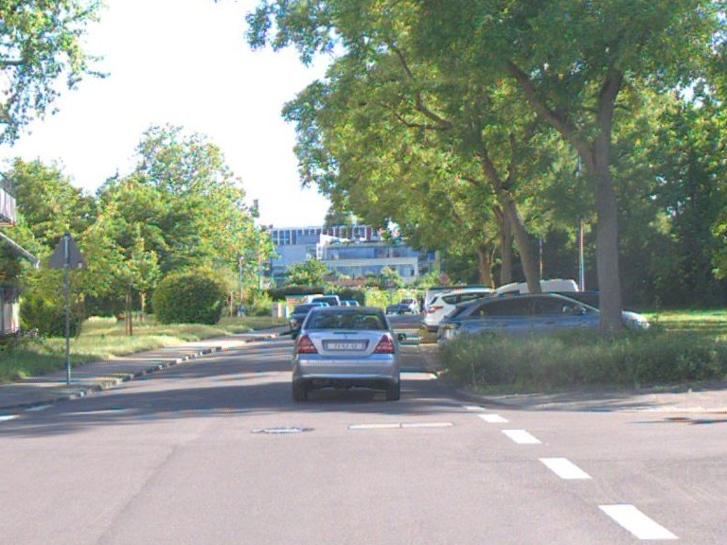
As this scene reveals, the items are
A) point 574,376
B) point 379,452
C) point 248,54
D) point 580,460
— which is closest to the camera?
point 580,460

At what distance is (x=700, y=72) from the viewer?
1088 inches

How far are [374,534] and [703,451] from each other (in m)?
5.56

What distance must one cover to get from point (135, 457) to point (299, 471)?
236 centimetres

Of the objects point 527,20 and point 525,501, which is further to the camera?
point 527,20

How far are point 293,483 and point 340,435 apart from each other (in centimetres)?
451

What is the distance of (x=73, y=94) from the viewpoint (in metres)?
35.5

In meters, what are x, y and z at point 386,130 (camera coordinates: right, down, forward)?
(0.66, -3.85, 43.44)

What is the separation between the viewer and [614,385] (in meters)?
24.5

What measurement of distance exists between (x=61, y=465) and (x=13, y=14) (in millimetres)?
22679

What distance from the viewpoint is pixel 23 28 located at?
34.0 metres

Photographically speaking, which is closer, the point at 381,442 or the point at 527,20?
the point at 381,442

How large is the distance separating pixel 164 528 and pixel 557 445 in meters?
6.18

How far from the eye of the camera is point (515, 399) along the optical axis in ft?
77.6

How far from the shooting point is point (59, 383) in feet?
107

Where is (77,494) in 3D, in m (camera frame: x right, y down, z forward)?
(-2.34, 1.73, 12.45)

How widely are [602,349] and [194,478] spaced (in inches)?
531

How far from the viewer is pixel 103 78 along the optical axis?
1409 inches

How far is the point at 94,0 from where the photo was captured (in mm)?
36279

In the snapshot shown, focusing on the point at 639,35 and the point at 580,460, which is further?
the point at 639,35

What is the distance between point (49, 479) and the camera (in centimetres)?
1379

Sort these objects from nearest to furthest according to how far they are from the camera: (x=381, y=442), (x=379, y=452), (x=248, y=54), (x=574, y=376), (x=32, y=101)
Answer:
(x=379, y=452) → (x=381, y=442) → (x=574, y=376) → (x=248, y=54) → (x=32, y=101)

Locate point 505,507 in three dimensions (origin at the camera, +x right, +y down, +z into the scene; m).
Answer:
(1.04, 1.64, 11.17)
